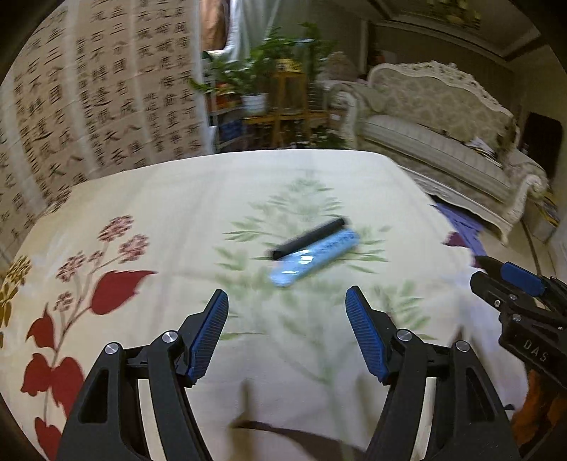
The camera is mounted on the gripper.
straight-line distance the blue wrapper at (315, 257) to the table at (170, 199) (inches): 8
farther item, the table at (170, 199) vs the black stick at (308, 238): table
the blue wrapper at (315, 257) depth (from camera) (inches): 7
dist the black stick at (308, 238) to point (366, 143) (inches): 62
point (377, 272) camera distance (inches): 7
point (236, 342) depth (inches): 5
